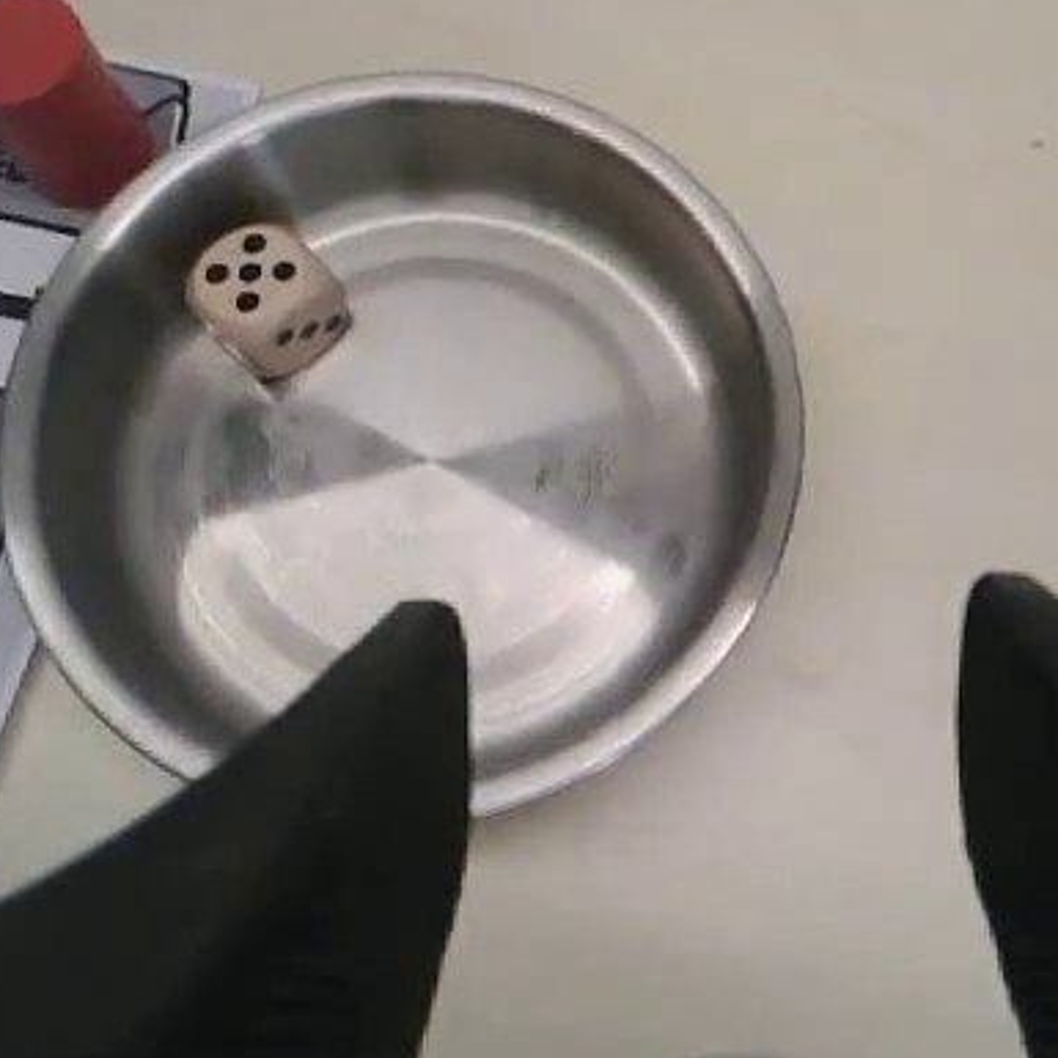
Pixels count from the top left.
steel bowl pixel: (691, 287)
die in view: 1.
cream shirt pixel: Not in view.
